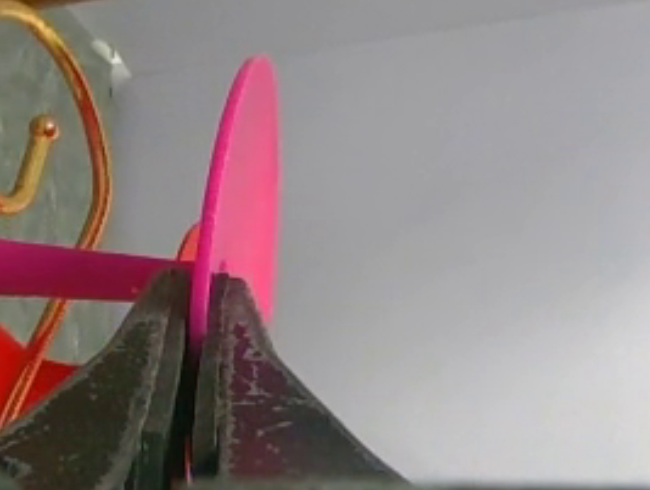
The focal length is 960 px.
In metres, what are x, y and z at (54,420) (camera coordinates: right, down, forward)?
(-0.025, 0.016, 0.087)

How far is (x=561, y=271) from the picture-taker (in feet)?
2.969

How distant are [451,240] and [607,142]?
0.172 m

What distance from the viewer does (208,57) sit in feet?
3.360

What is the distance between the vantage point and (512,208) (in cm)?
92.7

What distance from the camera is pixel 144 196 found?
3.337ft

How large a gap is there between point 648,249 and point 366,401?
293 mm

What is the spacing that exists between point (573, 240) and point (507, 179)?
8.4 centimetres

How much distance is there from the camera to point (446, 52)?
0.974m

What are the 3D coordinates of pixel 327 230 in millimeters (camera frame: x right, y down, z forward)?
(1, -16, 963)

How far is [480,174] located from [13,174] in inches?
17.39

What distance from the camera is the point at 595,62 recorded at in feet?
3.075

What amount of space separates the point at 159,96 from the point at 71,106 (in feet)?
0.502

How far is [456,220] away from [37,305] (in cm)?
40.1

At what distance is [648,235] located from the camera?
0.894 metres

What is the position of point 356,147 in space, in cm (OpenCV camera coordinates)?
(3.1, -10.0, 97.4)

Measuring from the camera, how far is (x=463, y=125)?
0.954 m

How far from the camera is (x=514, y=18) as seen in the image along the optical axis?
96.1 cm
